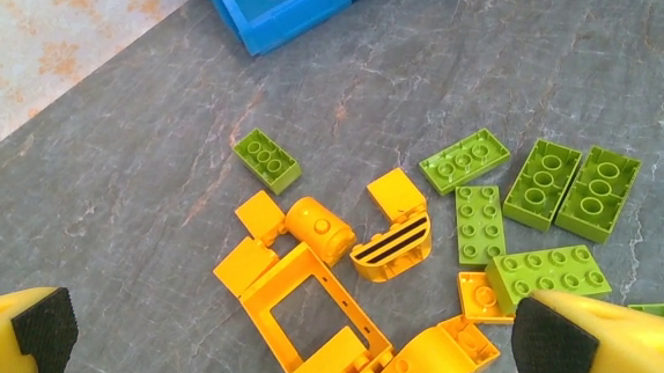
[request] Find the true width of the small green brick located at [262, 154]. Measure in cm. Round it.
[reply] 3cm
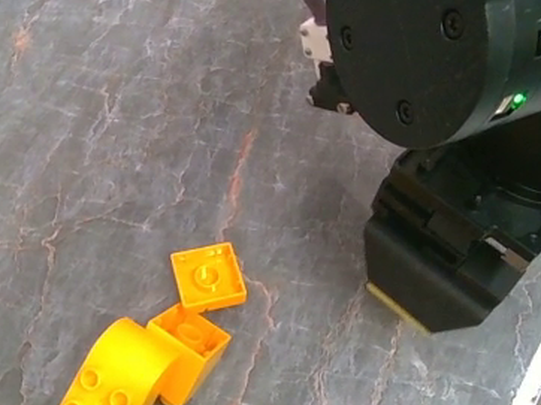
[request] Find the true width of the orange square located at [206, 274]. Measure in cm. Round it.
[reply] 3cm
